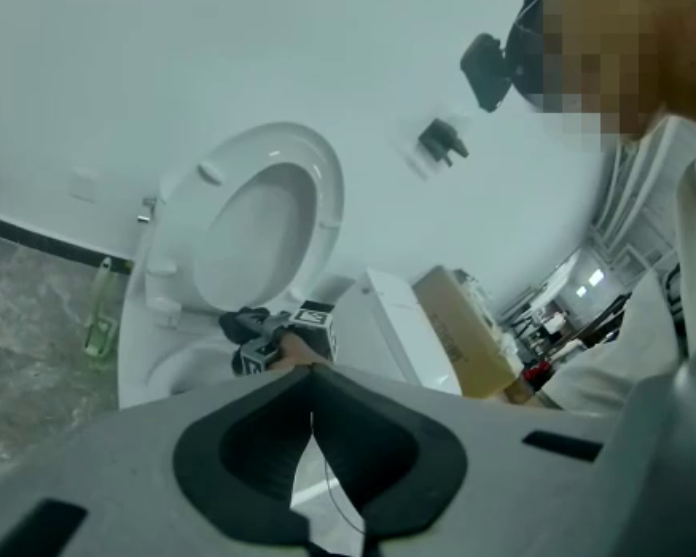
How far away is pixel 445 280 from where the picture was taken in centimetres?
157.6

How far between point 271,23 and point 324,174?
1.372 feet

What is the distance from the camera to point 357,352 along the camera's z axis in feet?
3.333

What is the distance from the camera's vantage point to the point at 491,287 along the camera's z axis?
2491mm

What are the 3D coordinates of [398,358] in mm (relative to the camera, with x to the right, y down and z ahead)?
(189, 294, 885)

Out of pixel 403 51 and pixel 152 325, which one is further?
pixel 403 51

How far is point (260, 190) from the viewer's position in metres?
0.387

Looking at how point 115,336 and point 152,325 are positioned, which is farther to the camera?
point 115,336

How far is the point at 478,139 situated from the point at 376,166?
0.503 meters

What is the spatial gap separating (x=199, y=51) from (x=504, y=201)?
162.9 cm

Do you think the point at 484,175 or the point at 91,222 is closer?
the point at 91,222

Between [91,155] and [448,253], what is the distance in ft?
5.797

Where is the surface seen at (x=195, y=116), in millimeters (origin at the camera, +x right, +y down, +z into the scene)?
(-379, -411, 451)

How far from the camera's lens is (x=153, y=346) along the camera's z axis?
0.343 meters

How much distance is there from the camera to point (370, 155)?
0.769 metres

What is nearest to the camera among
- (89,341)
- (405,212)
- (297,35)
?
(297,35)

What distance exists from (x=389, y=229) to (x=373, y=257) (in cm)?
17.8

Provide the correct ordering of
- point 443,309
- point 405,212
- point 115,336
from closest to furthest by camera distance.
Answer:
1. point 115,336
2. point 405,212
3. point 443,309

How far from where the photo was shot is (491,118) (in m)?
0.830

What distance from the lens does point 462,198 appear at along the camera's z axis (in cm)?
115.4

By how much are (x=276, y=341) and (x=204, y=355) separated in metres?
0.207

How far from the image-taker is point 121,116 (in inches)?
13.91

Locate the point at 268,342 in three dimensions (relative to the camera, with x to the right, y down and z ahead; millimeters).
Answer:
(-117, 100, 350)
